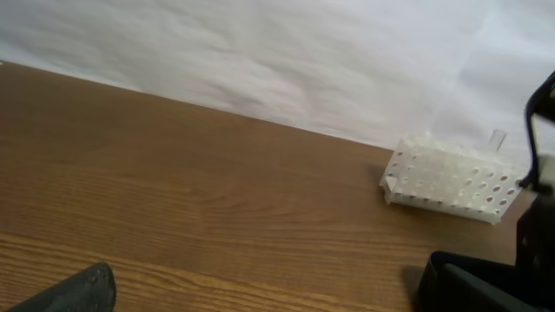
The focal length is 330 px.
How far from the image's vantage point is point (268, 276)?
0.320 meters

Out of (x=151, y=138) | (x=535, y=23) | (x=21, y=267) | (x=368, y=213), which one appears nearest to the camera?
(x=21, y=267)

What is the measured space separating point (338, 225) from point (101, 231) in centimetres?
27.0

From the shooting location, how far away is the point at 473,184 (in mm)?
470

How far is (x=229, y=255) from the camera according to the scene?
0.332m

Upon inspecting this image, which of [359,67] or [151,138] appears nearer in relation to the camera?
[151,138]

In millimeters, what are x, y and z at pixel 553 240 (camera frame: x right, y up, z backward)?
(236, -73, -280)

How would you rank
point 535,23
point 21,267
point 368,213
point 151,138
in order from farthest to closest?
point 535,23 → point 151,138 → point 368,213 → point 21,267

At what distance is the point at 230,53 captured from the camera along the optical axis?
58.1cm

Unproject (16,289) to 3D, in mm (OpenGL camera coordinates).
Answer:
(-209, -107, -253)

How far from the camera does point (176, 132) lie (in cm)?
52.9

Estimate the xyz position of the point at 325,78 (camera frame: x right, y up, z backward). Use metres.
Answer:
(0.086, 0.140, -0.595)

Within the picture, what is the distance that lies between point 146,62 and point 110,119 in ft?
0.465

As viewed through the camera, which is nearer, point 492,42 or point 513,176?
point 513,176

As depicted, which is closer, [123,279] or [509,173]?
[123,279]

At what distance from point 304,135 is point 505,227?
1.164 ft

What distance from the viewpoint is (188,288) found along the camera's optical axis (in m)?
0.288

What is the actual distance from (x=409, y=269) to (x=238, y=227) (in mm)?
201

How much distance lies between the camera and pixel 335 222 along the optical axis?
41.8cm

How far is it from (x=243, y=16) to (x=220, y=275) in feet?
1.386

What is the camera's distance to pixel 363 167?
57.0 cm

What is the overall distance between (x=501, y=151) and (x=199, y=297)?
0.638 m

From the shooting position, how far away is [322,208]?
17.24 inches
